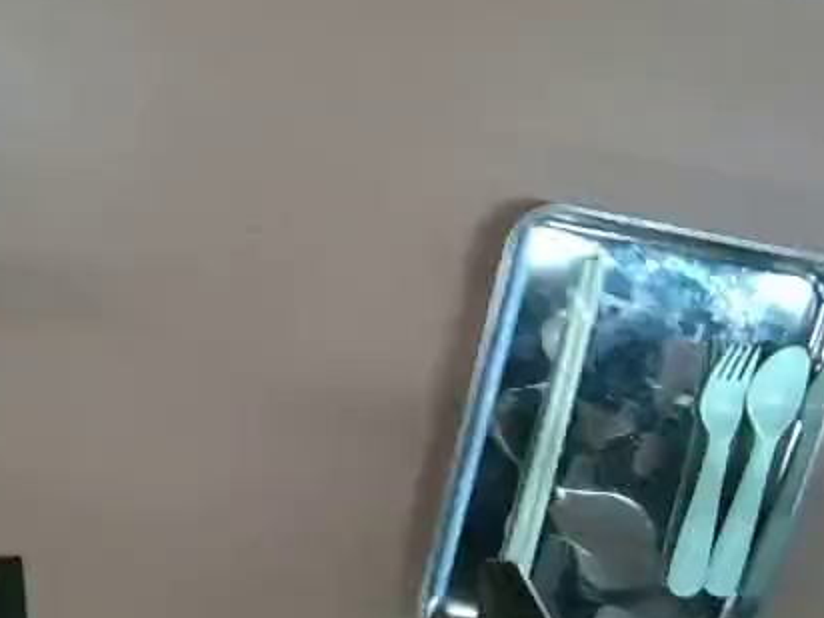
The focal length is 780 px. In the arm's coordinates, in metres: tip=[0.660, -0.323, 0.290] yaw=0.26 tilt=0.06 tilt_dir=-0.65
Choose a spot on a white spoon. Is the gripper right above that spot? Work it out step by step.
White spoon: at (777, 393)
Going straight down, the gripper lands at: (271, 317)
Error right in the image ≈ 0.292 m
Error up in the image ≈ -0.047 m
Image right, in the arm's axes = (cos(yaw), sin(yaw)) = (cos(0.26), sin(0.26)) = (0.966, 0.257)
Image up, in the arm's axes = (-sin(yaw), cos(yaw)) = (-0.257, 0.966)
Move = error right × image right + error up × image up = 0.292 × (0.966, 0.257) + (-0.047) × (-0.257, 0.966) = (0.294, 0.030) m
Target = tip + move = (0.660, -0.323) + (0.294, 0.030) = (0.954, -0.293) m
Distance to move = √(0.294² + 0.030²) = 0.296 m
Lined up (within 0.02 m)? 0.296 ≥ 0.02, so no
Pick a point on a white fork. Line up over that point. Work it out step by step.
White fork: at (731, 377)
Going straight down, the gripper lands at: (271, 317)
Error right in the image ≈ 0.267 m
Error up in the image ≈ -0.038 m
Image right, in the arm's axes = (cos(yaw), sin(yaw)) = (cos(0.26), sin(0.26)) = (0.966, 0.257)
Image up, in the arm's axes = (-sin(yaw), cos(yaw)) = (-0.257, 0.966)
Move = error right × image right + error up × image up = 0.267 × (0.966, 0.257) + (-0.038) × (-0.257, 0.966) = (0.268, 0.032) m
Target = tip + move = (0.660, -0.323) + (0.268, 0.032) = (0.928, -0.291) m
Distance to move = √(0.268² + 0.032²) = 0.270 m
Lined up to begin with (within 0.02 m)? 0.270 ≥ 0.02, so no
